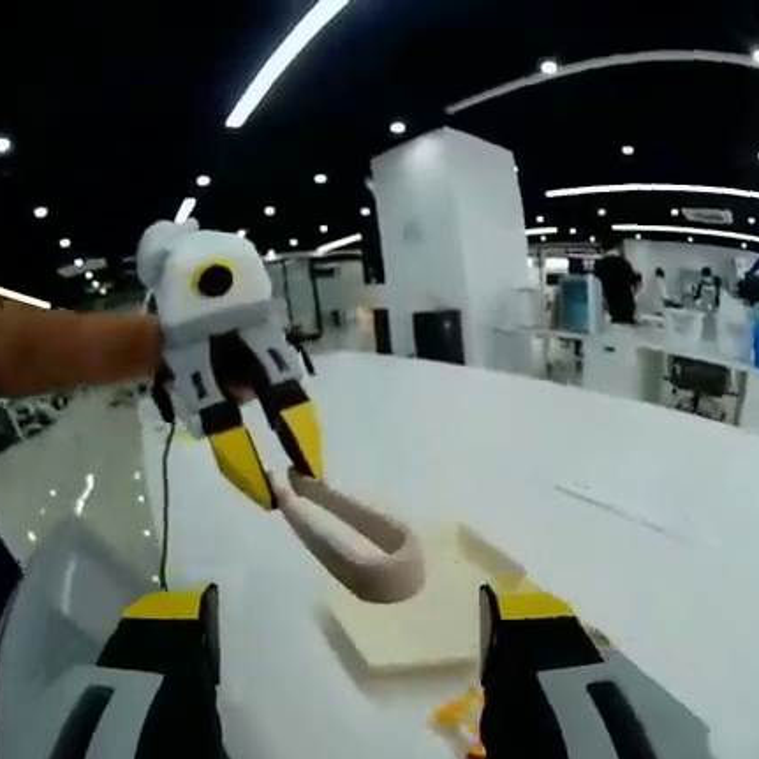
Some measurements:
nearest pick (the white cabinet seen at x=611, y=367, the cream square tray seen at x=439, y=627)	The cream square tray
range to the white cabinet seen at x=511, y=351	3068 mm
